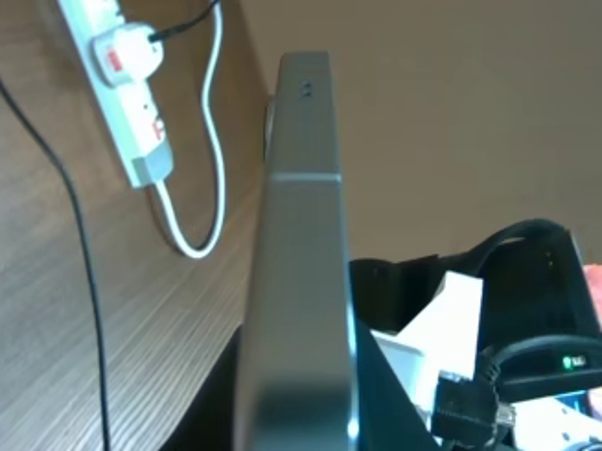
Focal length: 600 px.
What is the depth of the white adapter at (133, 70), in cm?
54.2
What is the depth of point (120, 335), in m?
0.511
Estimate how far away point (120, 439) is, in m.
0.487
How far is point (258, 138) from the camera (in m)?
0.890
